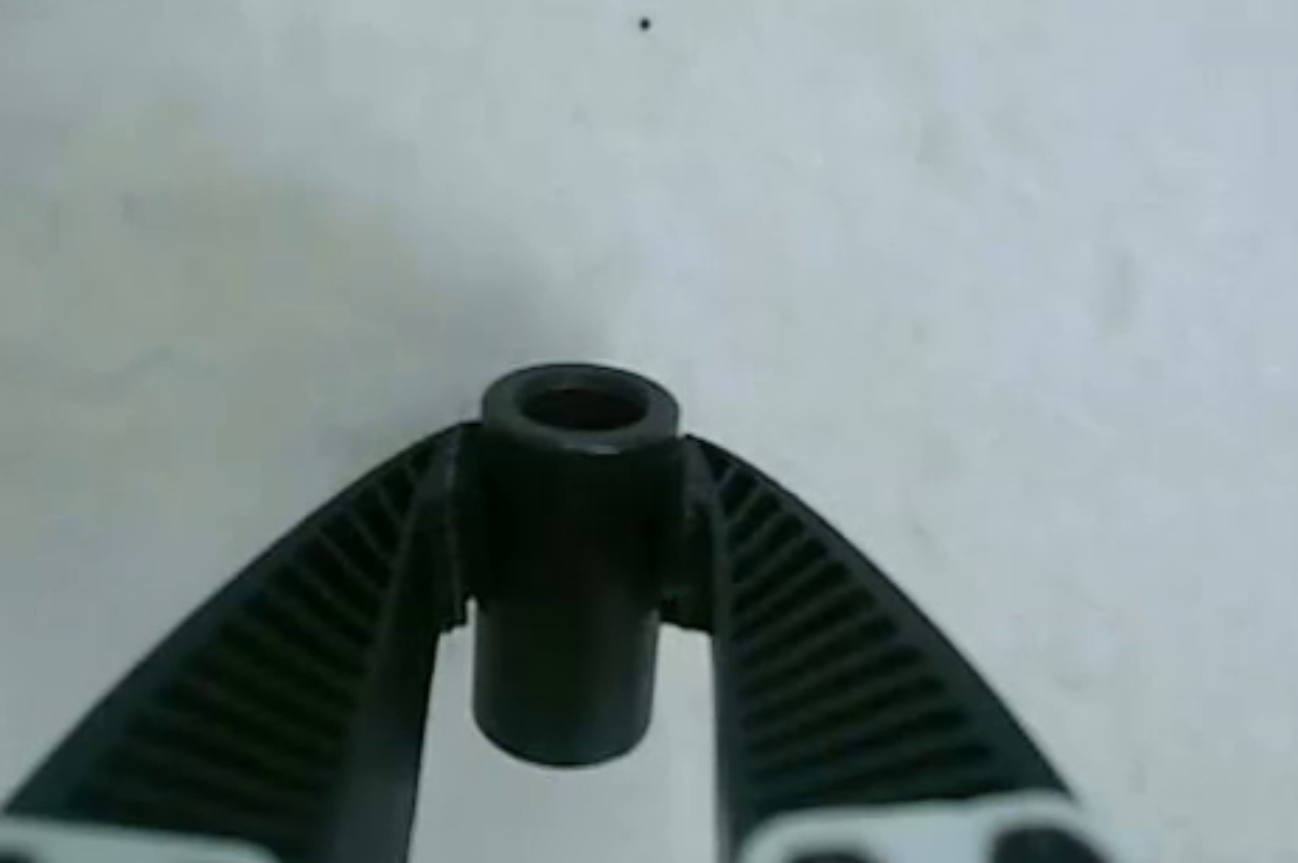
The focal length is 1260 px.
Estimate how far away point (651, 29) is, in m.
0.130
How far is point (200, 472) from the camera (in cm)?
14.0
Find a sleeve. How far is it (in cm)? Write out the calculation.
Position in the image: (578, 584)
Endpoints: (592, 365), (592, 766)
Apparent size = 766 - 365 = 401 px
True size ≈ 4.0 cm
Distance = focal length * true size / apparent size = 1260 * 4.0 / 401 = 12.6 cm
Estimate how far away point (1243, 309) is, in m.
0.139
